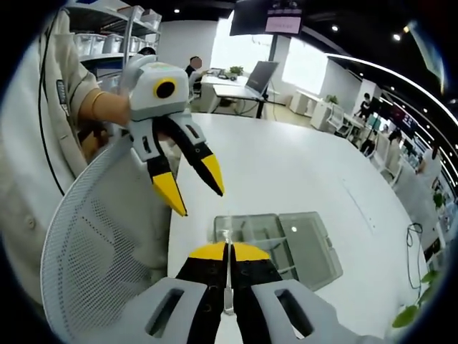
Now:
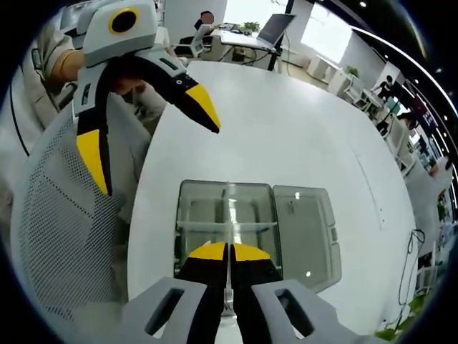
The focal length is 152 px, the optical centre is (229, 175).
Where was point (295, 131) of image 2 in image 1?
[287, 172]
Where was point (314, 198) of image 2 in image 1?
[309, 219]
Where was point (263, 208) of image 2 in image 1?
[272, 232]
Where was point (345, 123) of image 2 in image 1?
[328, 155]
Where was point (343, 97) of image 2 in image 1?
[327, 128]
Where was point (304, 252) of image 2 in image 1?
[308, 258]
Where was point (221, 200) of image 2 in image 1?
[241, 230]
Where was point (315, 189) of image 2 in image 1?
[309, 213]
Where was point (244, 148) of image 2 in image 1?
[250, 191]
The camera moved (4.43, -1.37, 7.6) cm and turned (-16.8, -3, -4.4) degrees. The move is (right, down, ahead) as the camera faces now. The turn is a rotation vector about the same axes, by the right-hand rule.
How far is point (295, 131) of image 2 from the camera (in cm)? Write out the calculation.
Same point in image 1: (287, 172)
Lens distortion: too large to triangulate
Depth ~ 34.6 cm
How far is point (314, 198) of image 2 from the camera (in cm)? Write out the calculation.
Same point in image 1: (309, 219)
Lens distortion: too large to triangulate
Depth ~ 22.0 cm
